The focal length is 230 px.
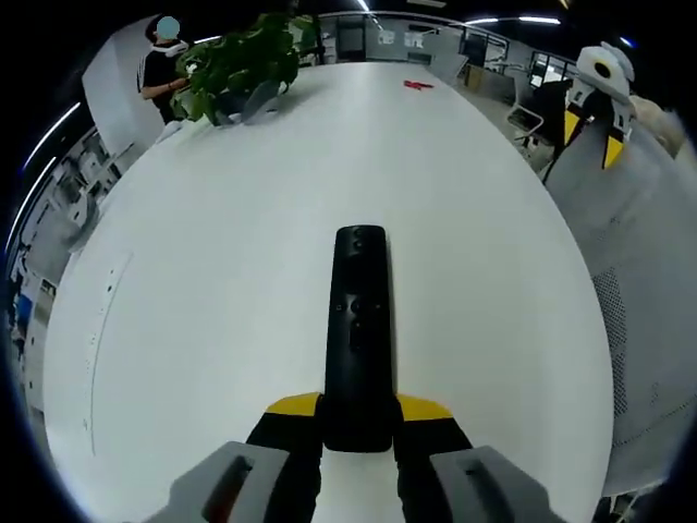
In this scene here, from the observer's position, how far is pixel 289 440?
0.064 metres

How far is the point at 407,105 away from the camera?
0.357 metres

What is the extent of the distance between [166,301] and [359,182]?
0.226m

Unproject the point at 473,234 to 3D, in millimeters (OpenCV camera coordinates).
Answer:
(98, -41, 181)

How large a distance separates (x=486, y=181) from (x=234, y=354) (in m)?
0.301

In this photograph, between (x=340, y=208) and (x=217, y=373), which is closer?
(x=217, y=373)

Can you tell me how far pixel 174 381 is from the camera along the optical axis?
0.405 ft

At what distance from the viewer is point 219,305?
15.6 centimetres

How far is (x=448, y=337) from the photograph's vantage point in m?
0.140

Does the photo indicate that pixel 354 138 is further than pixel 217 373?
Yes

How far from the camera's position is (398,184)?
215 millimetres

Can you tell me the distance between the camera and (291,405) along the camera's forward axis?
0.086 m

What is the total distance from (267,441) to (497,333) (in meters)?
0.151

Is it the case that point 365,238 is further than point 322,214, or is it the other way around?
point 322,214

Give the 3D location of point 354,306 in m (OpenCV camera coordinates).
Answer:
(-0.004, 0.014, 0.131)

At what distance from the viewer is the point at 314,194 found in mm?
211

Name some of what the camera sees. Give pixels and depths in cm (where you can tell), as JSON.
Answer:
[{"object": "white tabletop", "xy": [218, 283], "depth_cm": 16.5}, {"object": "potted plant", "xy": [240, 65]}, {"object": "black remote control", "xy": [359, 327], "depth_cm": 12.6}]

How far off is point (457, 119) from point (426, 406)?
0.461 m
